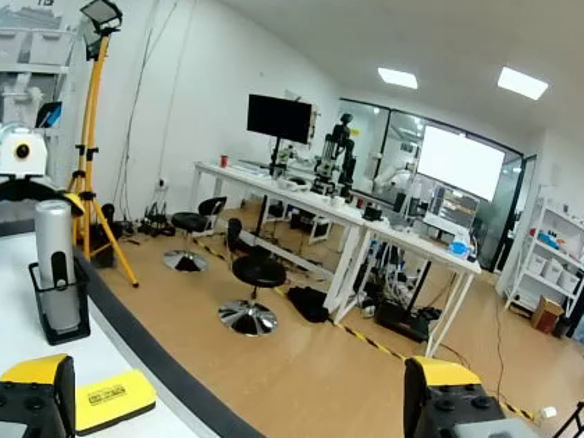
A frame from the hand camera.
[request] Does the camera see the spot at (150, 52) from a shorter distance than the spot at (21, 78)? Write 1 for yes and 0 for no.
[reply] 0
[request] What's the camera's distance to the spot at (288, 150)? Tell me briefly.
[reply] 339 cm from the camera.
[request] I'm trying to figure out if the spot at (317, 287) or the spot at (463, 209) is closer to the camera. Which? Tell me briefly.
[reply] The nearer one is the spot at (463, 209).
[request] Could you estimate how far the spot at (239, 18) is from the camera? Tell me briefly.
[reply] Depth: 297 cm.
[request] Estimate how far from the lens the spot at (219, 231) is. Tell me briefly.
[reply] Roughly 310 cm from the viewpoint.
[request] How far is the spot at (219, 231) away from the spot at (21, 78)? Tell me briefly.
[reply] About 244 cm, straight-line.
